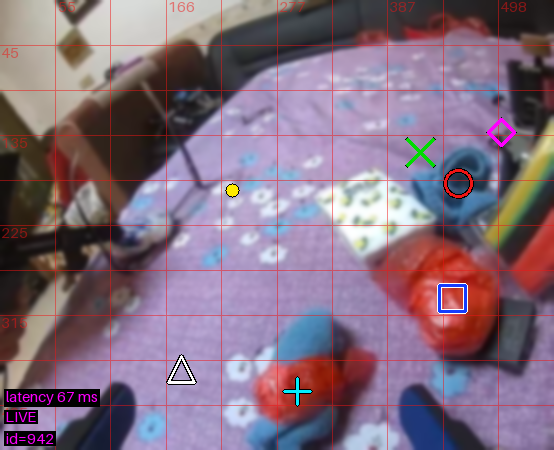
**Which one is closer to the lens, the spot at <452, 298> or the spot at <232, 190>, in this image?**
spot at <452, 298>

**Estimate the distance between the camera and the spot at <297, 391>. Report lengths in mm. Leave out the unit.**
123

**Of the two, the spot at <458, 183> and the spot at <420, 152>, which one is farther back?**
spot at <420, 152>

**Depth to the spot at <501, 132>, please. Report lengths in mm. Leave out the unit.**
240

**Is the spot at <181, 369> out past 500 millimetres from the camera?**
no

